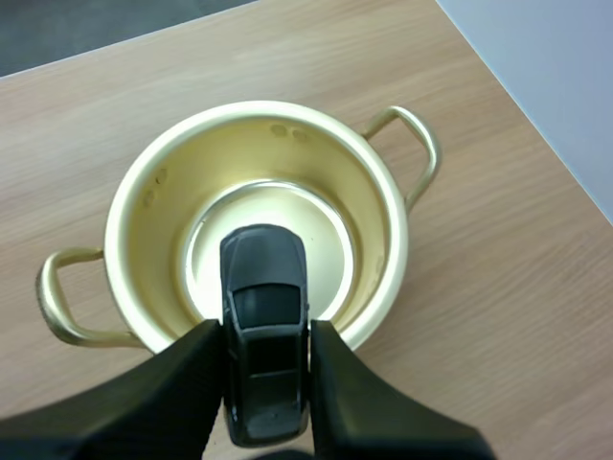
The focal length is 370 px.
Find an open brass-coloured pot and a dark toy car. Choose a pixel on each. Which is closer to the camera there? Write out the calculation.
Open brass-coloured pot: at (259, 125), depth ≈ 23.2 cm
Dark toy car: at (265, 335), depth ≈ 10.4 cm
Compare the depths: 10.4 < 23.2
Answer: dark toy car
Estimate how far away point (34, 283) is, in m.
0.261
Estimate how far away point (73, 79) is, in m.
0.326
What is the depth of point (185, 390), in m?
0.084
